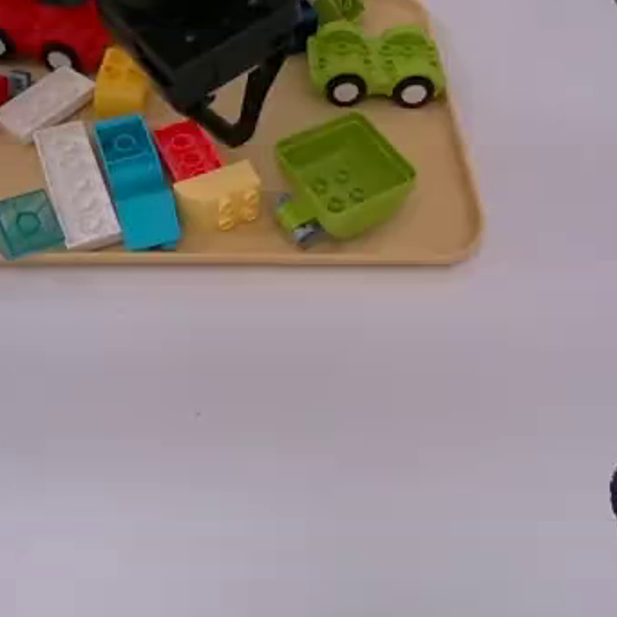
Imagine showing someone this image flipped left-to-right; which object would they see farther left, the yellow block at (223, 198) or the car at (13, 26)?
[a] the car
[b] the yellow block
[b] the yellow block

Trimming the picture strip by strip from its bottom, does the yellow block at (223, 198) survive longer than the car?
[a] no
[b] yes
[a] no

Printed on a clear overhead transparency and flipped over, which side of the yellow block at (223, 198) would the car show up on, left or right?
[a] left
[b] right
[b] right

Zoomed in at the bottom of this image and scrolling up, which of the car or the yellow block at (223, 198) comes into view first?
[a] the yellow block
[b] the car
[a] the yellow block

